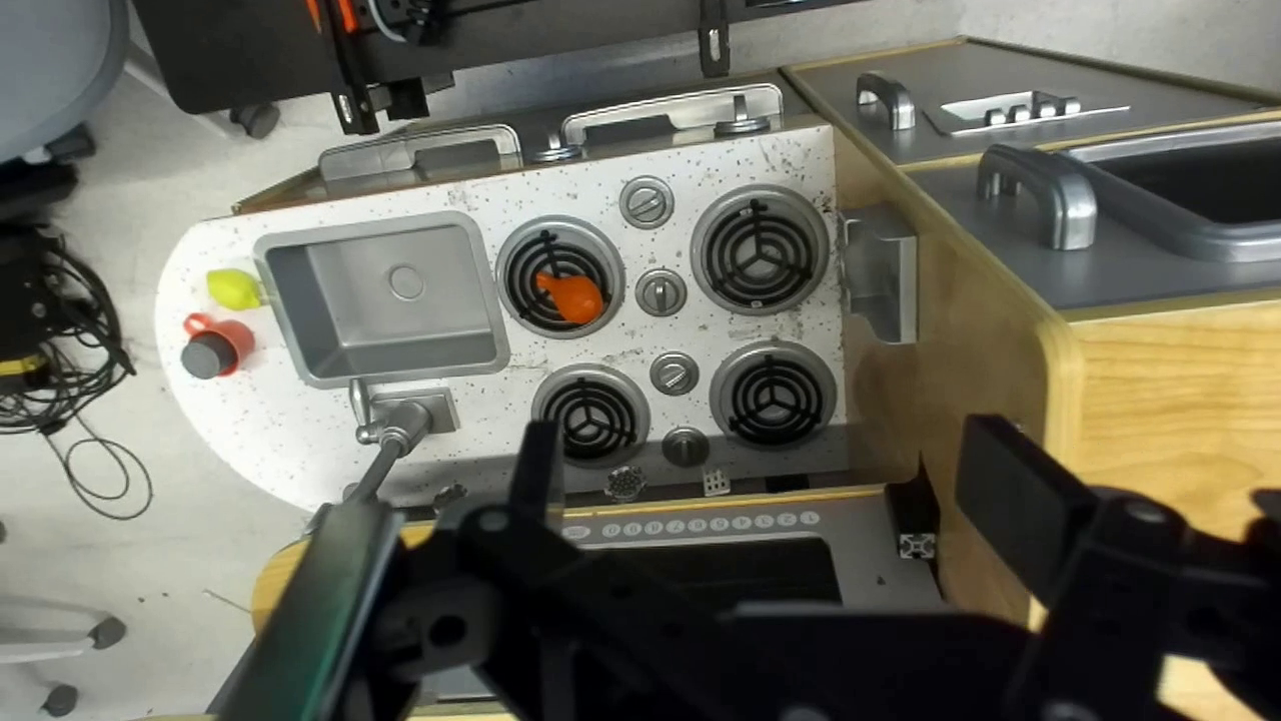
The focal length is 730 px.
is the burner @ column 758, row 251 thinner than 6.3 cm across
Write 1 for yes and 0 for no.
0

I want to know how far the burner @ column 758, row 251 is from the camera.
about 70.8 cm

